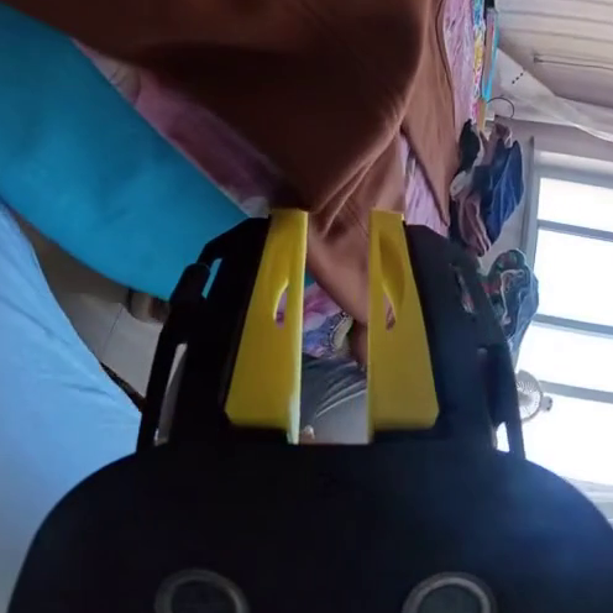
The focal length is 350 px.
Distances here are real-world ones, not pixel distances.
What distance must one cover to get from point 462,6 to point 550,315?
1791mm

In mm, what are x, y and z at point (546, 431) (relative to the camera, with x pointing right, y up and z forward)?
(1236, -759, 1580)

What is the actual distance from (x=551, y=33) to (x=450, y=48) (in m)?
1.661

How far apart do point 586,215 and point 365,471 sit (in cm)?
242.1

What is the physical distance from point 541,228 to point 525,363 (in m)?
0.833

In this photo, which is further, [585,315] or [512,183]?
[585,315]

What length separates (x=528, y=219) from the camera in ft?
5.797

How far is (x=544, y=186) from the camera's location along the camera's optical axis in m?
1.800

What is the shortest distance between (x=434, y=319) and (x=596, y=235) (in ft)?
7.728

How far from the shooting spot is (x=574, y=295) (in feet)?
5.515

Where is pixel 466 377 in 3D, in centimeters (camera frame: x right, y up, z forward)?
(3.4, -1.7, 7.2)

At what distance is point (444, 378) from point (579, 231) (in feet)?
7.634

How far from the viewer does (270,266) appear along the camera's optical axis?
9.6cm

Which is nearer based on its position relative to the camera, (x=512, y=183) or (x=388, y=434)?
(x=388, y=434)

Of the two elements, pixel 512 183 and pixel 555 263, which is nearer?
pixel 512 183

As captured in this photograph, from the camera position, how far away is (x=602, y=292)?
5.287 feet

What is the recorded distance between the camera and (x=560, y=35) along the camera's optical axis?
3.815 feet

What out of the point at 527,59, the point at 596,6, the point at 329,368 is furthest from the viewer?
the point at 527,59

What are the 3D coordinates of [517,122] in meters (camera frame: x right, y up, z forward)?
(1.357, 1.103, 1.735)

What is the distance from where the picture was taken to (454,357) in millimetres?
75

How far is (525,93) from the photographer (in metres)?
1.519

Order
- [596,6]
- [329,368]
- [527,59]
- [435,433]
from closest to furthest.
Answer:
[435,433]
[329,368]
[596,6]
[527,59]

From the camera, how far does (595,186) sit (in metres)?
1.633
